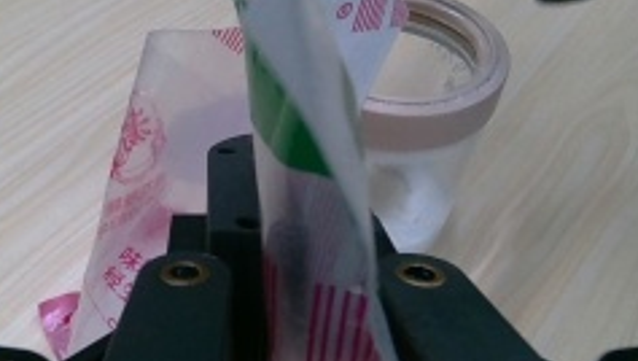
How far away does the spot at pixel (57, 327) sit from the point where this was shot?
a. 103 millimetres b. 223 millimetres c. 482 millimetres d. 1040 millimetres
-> b. 223 millimetres
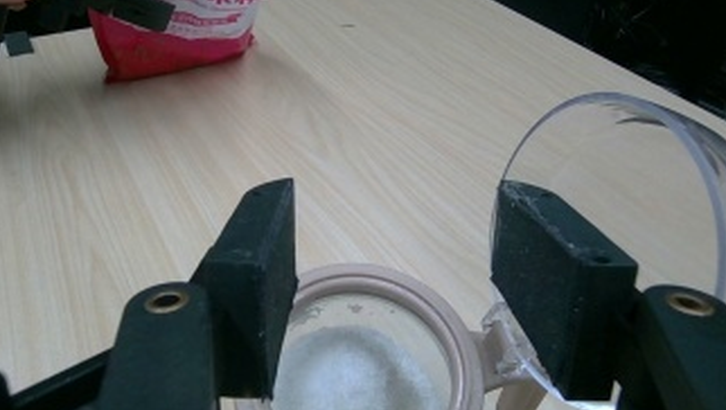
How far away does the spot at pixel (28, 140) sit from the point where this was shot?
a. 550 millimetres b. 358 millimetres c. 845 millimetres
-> b. 358 millimetres
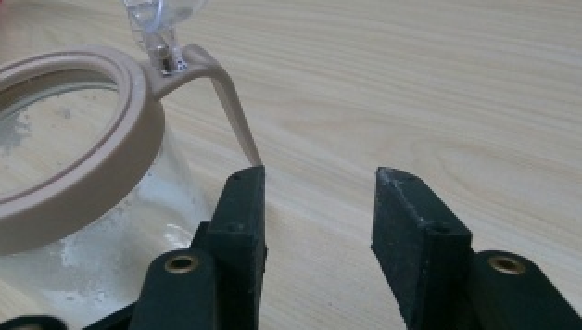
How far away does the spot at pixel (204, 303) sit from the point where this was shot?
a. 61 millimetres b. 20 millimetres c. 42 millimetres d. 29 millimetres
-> a. 61 millimetres
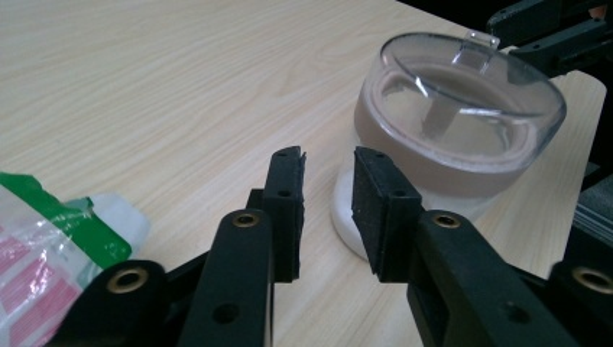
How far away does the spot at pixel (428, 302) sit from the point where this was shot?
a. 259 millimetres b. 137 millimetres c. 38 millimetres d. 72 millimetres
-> d. 72 millimetres
